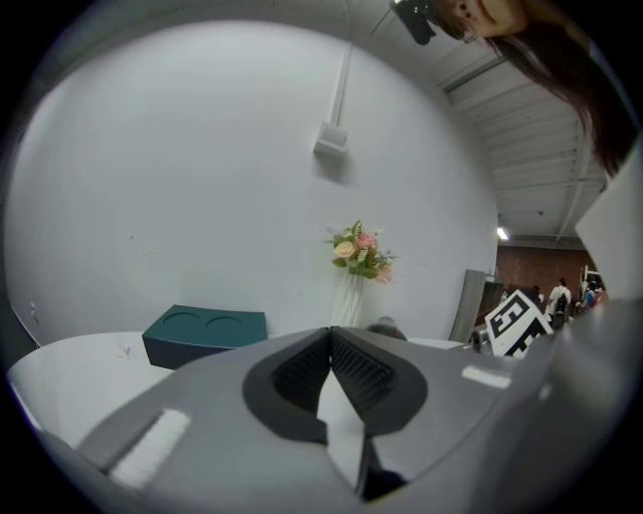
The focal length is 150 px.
In this photo, of the spot at (415, 334) and the spot at (395, 240), the more distant one is the spot at (415, 334).
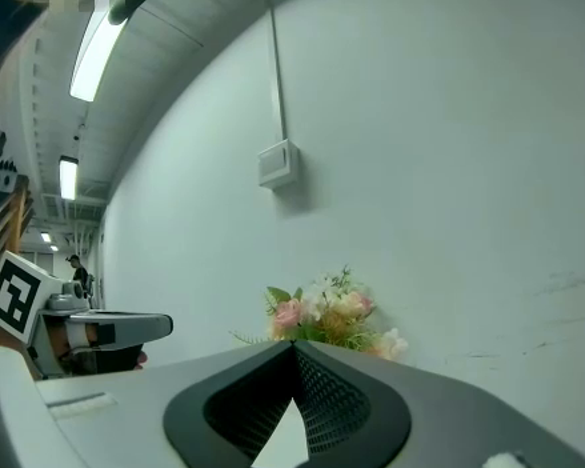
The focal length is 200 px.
In this photo, of the spot at (401, 286) and the spot at (324, 386), the more distant one is the spot at (401, 286).
